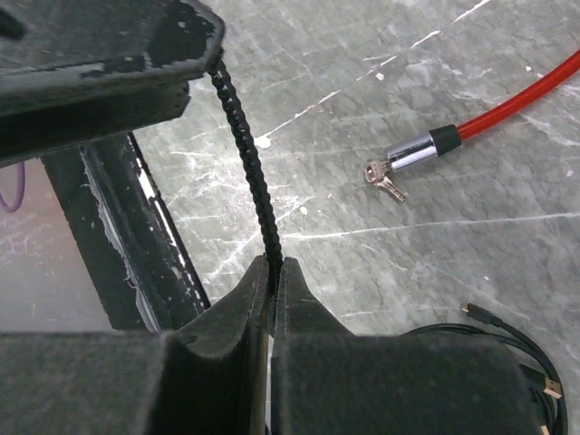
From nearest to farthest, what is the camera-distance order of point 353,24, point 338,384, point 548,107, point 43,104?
1. point 338,384
2. point 43,104
3. point 548,107
4. point 353,24

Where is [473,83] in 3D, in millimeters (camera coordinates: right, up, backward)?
(159, 116, -337)

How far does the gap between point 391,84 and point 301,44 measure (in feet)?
0.320

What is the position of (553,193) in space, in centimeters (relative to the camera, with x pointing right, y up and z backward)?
(21.8, 2.0, -32.1)

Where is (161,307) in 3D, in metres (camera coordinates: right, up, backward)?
(-0.139, -0.098, -0.427)

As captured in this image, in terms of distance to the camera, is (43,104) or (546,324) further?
(546,324)

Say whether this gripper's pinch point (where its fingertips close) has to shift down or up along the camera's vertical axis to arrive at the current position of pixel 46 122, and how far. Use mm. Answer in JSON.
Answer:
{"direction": "up", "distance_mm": 41}

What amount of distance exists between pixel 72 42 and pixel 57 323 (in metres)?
0.489

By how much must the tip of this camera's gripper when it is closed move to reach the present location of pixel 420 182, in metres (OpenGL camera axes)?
(0.122, 0.049, -0.201)

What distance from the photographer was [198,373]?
4.4 centimetres

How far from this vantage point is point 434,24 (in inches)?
13.62

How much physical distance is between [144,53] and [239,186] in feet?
1.079

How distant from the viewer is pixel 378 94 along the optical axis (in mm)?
361

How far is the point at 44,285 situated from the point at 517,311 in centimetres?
50.8

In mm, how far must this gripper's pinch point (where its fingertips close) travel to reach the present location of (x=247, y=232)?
253

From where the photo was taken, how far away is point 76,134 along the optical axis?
0.101m

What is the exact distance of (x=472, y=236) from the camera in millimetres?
339

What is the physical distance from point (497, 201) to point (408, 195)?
7.4cm

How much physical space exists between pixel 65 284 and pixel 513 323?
473 millimetres

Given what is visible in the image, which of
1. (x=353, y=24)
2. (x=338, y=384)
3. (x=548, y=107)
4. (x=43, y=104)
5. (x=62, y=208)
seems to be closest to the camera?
(x=338, y=384)

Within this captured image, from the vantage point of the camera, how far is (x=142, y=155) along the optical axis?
43.8 centimetres

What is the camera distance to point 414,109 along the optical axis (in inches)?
13.85

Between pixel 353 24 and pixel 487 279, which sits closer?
pixel 487 279

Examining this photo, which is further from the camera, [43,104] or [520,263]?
[520,263]

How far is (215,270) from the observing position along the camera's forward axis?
409mm

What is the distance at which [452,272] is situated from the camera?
0.344 m

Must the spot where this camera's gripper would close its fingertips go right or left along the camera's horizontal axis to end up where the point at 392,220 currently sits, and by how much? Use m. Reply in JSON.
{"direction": "right", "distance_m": 0.098}
